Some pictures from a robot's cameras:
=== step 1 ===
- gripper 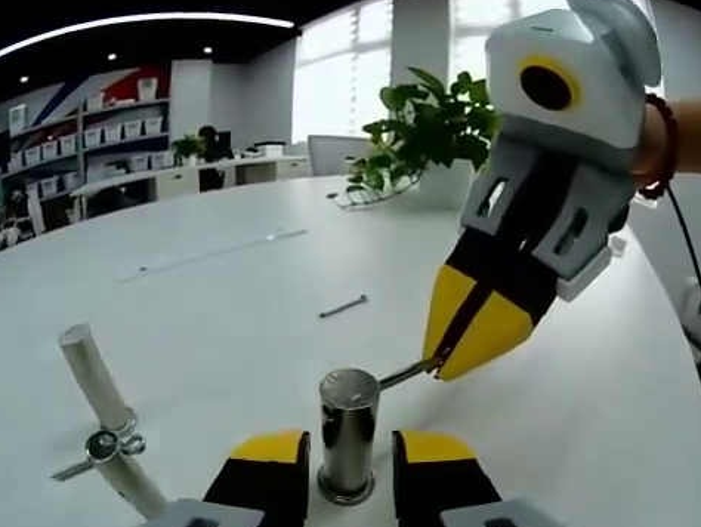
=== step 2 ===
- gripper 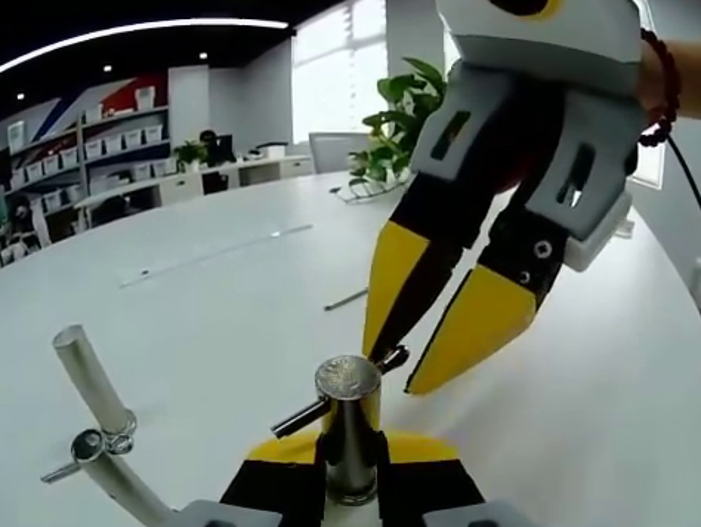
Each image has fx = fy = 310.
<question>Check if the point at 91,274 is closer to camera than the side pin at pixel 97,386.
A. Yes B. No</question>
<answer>B</answer>
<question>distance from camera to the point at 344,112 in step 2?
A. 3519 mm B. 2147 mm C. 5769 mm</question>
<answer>A</answer>
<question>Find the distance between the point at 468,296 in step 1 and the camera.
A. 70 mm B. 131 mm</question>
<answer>B</answer>
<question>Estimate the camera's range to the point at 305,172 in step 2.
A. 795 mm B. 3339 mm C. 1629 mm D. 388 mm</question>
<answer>B</answer>
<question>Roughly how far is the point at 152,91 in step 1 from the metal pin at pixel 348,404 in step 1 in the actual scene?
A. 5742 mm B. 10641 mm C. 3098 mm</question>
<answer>A</answer>
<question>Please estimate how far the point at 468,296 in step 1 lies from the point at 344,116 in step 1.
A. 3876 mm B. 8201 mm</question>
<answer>A</answer>
